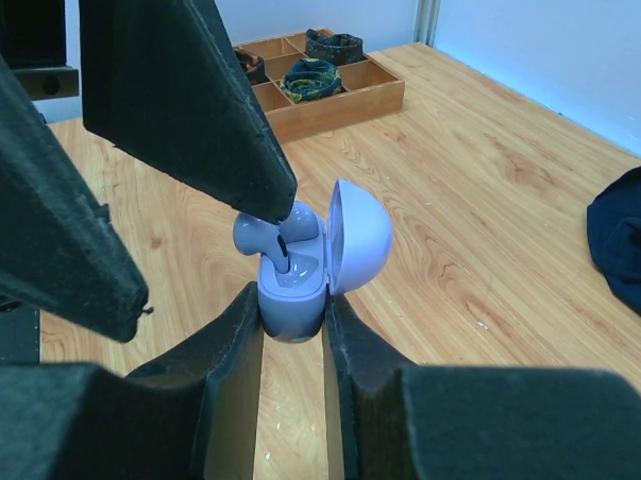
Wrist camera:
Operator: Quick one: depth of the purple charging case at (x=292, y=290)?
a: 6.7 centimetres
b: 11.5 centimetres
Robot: b
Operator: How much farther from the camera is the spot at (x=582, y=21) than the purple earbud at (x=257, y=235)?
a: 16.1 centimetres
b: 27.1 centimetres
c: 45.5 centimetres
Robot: c
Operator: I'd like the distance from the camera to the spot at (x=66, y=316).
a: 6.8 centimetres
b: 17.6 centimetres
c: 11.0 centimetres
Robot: a
